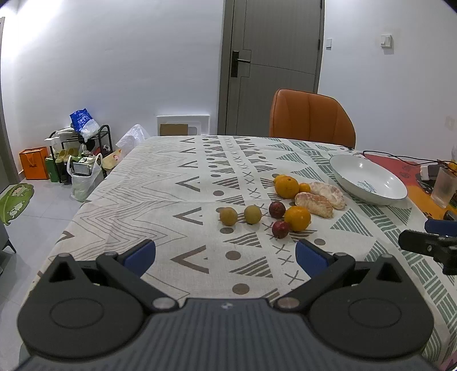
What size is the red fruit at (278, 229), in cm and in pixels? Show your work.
Physical size ≈ 2.4 cm
Edge pixels: (271, 229), (289, 229)
Apparent size = 289 - 271 = 18 px
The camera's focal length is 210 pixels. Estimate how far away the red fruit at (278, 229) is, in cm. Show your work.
Distance = focal length * physical size / apparent size = 210 * 2.4 / 18 = 28.0 cm
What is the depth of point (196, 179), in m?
0.39
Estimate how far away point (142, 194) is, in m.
0.35
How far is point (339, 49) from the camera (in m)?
1.24
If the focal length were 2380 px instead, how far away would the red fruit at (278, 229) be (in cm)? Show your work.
Distance = focal length * physical size / apparent size = 2380 * 2.4 / 18 = 317.3 cm
